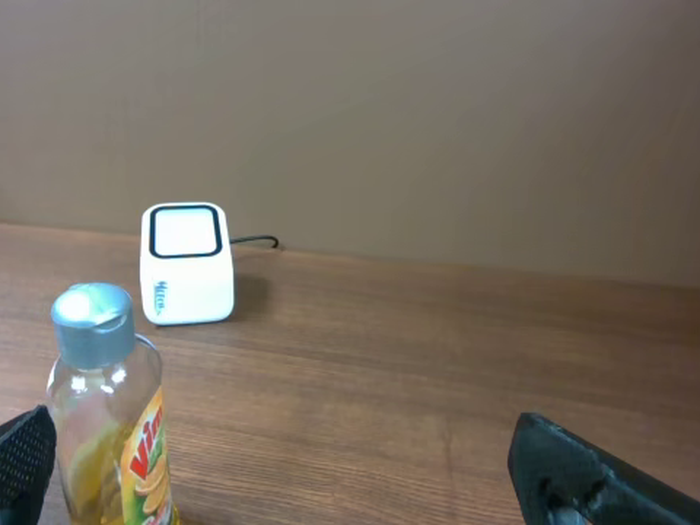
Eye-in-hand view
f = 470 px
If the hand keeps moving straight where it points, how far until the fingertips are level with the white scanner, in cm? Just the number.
33.4
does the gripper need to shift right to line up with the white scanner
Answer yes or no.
no
